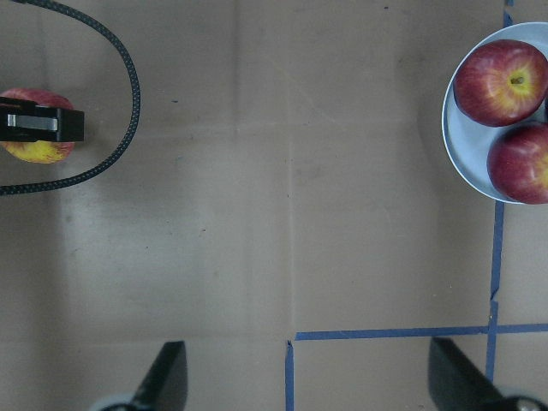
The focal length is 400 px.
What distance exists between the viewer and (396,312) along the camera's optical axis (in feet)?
1.483

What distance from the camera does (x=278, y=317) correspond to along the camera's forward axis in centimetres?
45.2

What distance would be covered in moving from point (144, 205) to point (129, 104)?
0.107m

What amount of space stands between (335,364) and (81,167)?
0.359m

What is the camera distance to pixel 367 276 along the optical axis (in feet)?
1.463

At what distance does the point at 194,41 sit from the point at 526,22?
0.343 m

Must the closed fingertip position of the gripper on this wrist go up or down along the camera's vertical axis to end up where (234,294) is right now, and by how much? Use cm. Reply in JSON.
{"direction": "down", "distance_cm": 4.2}

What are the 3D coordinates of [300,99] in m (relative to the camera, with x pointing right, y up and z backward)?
(0.027, 0.112, -0.417)

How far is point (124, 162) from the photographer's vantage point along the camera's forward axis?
1.395 ft

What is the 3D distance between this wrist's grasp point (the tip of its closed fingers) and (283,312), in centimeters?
29.7

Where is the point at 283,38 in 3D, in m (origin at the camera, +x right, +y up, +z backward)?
(0.009, 0.173, -0.408)

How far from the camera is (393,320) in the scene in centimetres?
45.4

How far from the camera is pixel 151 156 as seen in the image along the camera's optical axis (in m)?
0.425

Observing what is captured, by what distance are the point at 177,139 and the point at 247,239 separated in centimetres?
13.0

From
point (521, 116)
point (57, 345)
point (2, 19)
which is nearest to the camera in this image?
point (521, 116)

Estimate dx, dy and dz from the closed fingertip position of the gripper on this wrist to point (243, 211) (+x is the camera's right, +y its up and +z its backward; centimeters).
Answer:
(-4.7, 5.2, -27.4)

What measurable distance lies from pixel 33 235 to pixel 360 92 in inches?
15.21

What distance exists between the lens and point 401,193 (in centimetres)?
43.2

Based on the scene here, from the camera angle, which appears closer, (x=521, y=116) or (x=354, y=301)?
(x=521, y=116)

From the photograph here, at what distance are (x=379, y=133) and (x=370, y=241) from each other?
11.9 cm

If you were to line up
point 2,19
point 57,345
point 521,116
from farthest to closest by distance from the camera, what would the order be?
point 57,345, point 2,19, point 521,116

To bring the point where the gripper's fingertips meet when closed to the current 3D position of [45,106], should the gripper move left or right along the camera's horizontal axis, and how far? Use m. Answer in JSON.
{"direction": "left", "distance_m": 0.201}

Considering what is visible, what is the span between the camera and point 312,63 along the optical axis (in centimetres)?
41.2

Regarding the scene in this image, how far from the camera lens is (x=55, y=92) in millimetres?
414

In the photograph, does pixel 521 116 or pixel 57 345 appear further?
pixel 57 345

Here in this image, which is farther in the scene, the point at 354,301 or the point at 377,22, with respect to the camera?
the point at 354,301

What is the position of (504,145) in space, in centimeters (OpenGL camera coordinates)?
(22.4, 5.9, -38.6)
